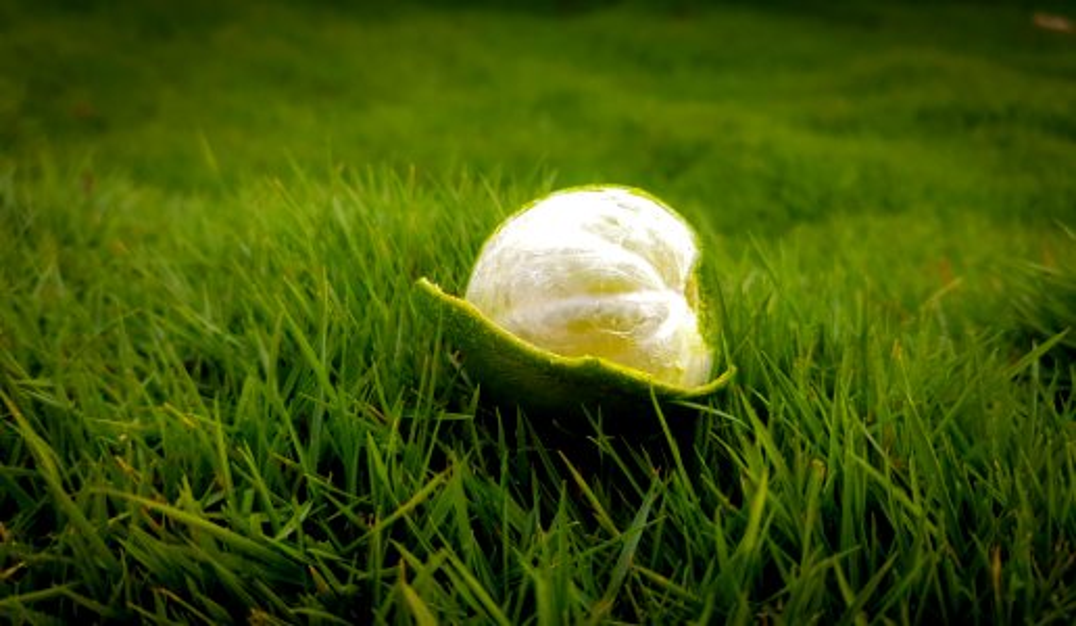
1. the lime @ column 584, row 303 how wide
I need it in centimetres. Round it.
6 cm
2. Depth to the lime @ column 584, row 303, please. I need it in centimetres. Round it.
23 cm
